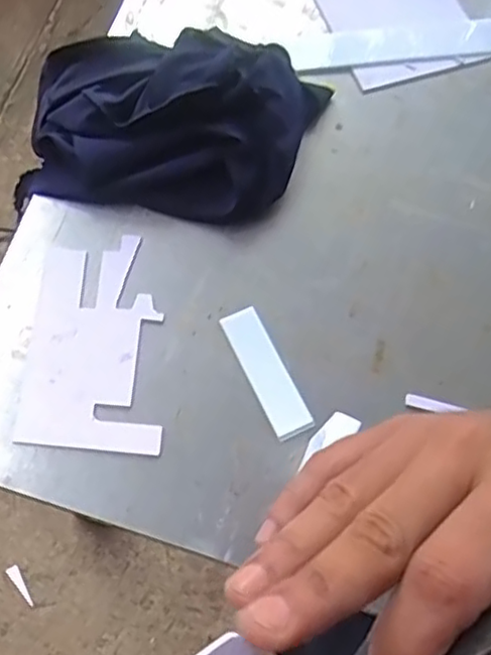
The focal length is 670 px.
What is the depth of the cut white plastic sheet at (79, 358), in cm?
67.3
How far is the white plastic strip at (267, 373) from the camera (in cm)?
66.4
